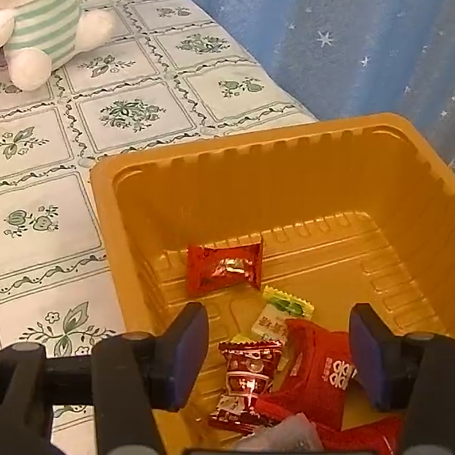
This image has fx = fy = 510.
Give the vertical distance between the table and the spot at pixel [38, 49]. Approximately 37 mm.
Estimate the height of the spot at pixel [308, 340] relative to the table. Approximately 24 mm.
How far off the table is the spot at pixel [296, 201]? Approximately 17 mm.
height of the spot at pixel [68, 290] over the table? Approximately 0 mm.
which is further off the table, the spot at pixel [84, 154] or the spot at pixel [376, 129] The spot at pixel [376, 129].
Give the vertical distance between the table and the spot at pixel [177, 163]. Approximately 57 mm.
